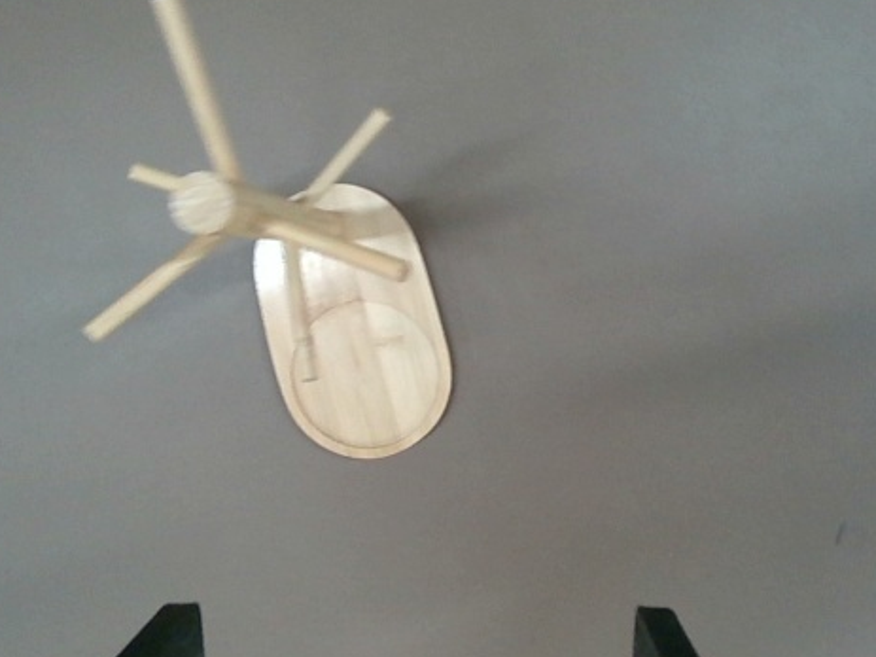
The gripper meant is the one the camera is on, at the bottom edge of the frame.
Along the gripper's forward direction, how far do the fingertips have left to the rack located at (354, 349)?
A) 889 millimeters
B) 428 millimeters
B) 428 millimeters
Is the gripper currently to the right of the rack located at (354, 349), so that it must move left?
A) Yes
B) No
A) Yes
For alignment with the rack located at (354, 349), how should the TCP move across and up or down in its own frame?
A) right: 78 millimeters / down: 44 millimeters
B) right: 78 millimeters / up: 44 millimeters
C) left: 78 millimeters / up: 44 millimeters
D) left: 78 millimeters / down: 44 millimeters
C) left: 78 millimeters / up: 44 millimeters
